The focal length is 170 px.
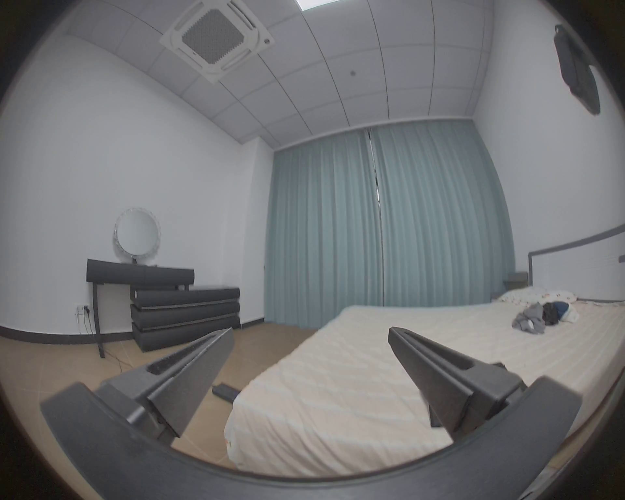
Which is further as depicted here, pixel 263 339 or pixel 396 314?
pixel 263 339

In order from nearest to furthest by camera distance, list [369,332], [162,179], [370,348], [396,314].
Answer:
[370,348], [369,332], [396,314], [162,179]

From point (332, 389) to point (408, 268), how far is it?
5.508 feet

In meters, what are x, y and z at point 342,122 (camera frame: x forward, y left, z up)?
(2.118, -0.458, 1.892)

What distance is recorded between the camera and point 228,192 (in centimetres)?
232.4

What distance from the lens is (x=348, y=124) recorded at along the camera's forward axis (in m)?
2.145

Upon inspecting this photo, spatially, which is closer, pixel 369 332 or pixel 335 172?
pixel 369 332

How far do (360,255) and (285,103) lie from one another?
2.201 metres

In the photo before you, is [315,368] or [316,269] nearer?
[315,368]

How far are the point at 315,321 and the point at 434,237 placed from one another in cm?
172.8

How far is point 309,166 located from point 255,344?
2.462 meters

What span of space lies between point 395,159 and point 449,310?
73.21 inches

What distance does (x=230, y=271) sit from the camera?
2133 mm

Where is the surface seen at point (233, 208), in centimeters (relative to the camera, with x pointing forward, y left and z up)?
(229.4, 114.6, 60.1)

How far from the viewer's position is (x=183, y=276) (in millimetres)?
1393

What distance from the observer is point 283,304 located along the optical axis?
2.265 meters

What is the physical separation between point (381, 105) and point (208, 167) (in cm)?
250.7

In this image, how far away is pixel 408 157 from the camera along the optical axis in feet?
6.067

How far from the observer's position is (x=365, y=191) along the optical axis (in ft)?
6.615

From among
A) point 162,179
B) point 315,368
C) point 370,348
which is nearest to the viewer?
point 315,368

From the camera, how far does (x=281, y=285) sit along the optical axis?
7.610ft

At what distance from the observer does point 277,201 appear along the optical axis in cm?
256.8

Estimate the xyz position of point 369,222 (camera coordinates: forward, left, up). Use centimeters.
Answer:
(194.3, -69.1, 33.3)
